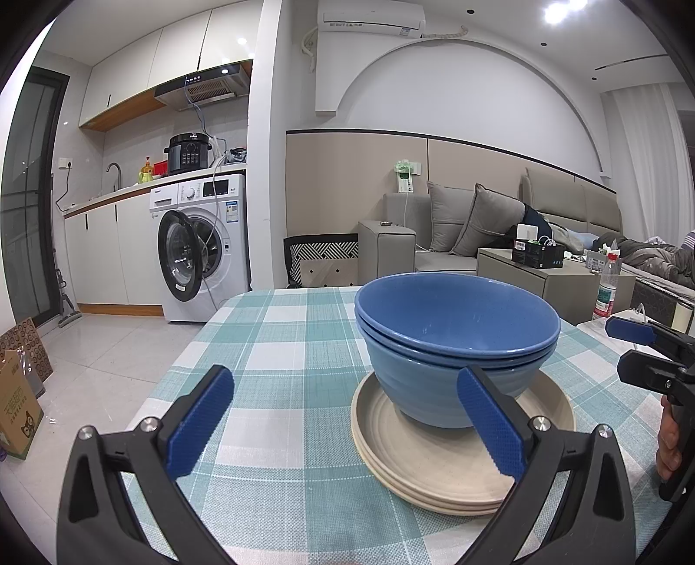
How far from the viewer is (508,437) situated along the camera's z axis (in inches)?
2.60

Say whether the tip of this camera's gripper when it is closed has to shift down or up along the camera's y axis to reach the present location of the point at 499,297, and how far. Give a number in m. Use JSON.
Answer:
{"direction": "up", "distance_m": 0.026}

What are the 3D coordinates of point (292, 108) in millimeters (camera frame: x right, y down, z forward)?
(-392, -1344, 1631)

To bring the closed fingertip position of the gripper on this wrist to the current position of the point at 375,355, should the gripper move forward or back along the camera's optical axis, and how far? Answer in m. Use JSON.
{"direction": "forward", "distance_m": 0.045}

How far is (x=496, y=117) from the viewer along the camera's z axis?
1.67 m

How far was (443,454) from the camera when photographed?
16.9 cm

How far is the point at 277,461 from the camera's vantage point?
0.591 ft

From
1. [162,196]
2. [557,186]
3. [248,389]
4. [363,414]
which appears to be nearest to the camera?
[363,414]

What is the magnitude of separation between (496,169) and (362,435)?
230.7 cm

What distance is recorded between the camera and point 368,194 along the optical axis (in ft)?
5.97

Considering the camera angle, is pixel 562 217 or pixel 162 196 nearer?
pixel 162 196

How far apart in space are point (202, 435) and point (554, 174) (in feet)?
9.23

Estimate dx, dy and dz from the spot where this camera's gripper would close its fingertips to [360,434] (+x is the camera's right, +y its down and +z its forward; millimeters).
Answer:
(11, 67, 37)

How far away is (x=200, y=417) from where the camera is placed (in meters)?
0.08

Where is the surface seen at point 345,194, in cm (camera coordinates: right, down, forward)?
(-0.1, -67.1, 181.6)

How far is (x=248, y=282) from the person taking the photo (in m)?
1.44

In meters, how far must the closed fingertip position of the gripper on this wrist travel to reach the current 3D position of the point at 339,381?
0.18

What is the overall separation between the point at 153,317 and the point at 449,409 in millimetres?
1963

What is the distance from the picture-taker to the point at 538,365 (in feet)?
0.42

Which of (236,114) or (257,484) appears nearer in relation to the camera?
(257,484)

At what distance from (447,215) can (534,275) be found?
1015 mm

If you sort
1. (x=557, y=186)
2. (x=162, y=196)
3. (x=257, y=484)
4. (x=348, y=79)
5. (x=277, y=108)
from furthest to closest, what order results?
(x=557, y=186)
(x=348, y=79)
(x=277, y=108)
(x=162, y=196)
(x=257, y=484)

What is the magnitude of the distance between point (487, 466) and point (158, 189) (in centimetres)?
172.3

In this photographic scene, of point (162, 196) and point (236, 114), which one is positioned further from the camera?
point (236, 114)

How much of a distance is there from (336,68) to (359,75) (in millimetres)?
176

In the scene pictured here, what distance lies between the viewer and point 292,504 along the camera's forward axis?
14.2 centimetres

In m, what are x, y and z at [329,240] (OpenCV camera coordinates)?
(-0.113, -0.344, 1.895)
